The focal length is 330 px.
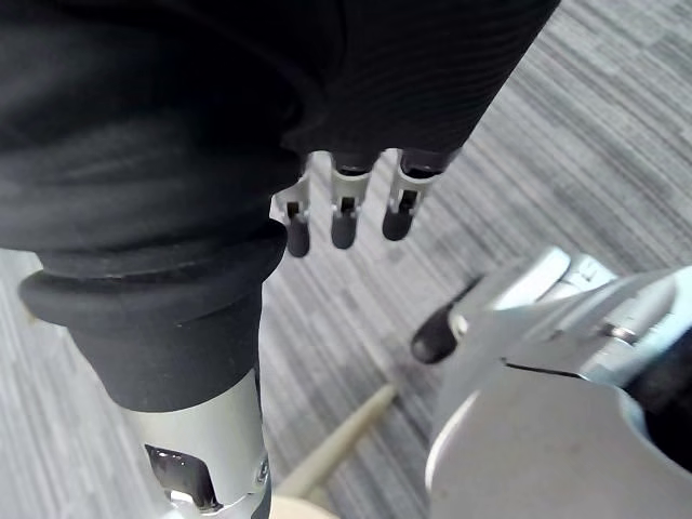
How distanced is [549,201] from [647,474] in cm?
55.8

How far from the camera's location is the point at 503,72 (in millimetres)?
72

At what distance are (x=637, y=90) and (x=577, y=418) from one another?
0.65 metres

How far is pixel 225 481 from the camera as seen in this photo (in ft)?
0.38

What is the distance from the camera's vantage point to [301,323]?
68.6cm

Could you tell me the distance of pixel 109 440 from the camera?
737 mm

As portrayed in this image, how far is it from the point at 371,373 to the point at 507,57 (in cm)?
60.2

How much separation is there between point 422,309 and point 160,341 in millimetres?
560

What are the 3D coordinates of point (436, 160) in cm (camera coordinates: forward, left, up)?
(10.1, -3.1, 3.5)

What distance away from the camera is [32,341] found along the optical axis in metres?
0.88

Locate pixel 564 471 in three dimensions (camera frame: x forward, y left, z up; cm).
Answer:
(9.1, -6.4, -5.6)

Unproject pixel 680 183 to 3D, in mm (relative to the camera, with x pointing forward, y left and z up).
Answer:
(467, -507, 131)

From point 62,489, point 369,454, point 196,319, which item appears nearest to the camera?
point 196,319

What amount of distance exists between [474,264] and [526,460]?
500 millimetres

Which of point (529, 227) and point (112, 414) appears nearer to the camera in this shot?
point (529, 227)

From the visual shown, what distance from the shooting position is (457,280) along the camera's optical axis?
57.1 cm

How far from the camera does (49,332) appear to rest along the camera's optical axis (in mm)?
850

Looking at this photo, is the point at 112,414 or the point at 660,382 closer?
the point at 660,382

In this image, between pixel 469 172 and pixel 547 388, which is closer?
pixel 547 388

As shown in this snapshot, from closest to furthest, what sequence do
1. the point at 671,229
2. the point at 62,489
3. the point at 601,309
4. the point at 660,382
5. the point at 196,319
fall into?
the point at 196,319 → the point at 660,382 → the point at 601,309 → the point at 671,229 → the point at 62,489

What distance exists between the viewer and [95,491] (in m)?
0.75

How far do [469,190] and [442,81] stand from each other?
0.57 metres

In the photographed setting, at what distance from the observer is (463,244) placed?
0.57 metres
